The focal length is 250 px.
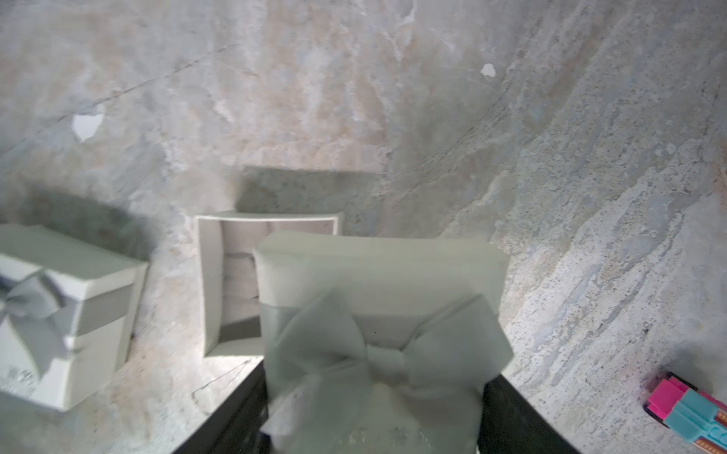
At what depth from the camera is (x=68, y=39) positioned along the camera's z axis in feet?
0.511

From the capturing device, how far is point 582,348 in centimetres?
17.8

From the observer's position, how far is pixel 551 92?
16.3 cm

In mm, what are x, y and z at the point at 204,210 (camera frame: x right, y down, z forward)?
(-108, -8, 166)

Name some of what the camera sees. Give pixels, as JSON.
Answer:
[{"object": "bow lid", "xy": [378, 283]}]

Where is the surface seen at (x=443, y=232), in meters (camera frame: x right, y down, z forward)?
(0.049, 0.005, 0.170)

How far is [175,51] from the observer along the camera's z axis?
157 millimetres

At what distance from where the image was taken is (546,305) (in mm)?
175

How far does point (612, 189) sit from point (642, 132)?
38 millimetres

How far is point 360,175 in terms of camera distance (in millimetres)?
166

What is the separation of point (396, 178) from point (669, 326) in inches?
8.40

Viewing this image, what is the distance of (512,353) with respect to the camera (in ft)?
0.229

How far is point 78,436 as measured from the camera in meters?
0.180

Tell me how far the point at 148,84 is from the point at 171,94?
0.015 metres

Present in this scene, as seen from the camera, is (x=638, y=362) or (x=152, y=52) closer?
(x=152, y=52)

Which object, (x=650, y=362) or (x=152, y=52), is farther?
(x=650, y=362)

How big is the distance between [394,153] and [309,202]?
2.47 inches
